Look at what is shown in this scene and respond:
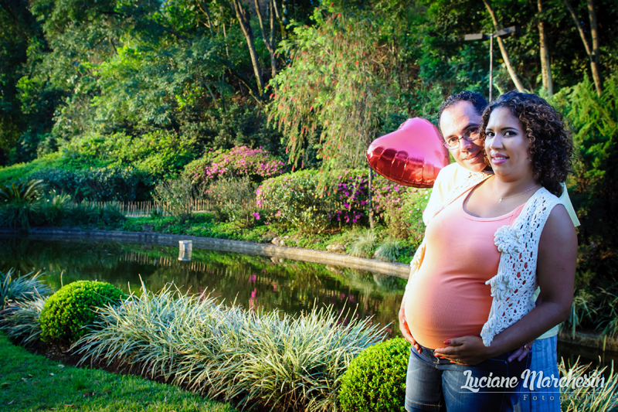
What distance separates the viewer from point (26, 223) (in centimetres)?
1230

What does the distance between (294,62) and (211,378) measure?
9427 mm

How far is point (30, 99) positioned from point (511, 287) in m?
27.3

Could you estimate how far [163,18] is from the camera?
1805cm

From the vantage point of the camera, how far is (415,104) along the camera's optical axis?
14.6m

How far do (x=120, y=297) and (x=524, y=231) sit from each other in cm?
412

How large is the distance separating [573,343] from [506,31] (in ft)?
24.1

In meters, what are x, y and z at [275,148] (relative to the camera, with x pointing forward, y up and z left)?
(16.72, 2.24, 1.30)

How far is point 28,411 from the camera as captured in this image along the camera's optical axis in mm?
2807

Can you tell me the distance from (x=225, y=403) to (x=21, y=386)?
5.07ft

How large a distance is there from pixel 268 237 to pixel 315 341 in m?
8.75

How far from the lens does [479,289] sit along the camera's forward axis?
1347 mm

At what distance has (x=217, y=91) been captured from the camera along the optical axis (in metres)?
19.8

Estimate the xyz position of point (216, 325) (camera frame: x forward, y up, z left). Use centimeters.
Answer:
(358, -99, 76)

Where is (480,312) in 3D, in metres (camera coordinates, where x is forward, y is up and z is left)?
(1.35, -0.33, -0.53)

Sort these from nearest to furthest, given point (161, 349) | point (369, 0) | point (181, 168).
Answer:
point (161, 349)
point (369, 0)
point (181, 168)

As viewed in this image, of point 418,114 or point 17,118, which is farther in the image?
point 17,118

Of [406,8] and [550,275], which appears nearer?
[550,275]

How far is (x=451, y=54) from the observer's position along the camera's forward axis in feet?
46.9

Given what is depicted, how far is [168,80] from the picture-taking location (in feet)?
53.6

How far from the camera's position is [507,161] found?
51.9 inches

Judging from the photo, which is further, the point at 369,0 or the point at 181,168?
the point at 181,168

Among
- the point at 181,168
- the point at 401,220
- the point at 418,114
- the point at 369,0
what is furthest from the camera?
the point at 181,168
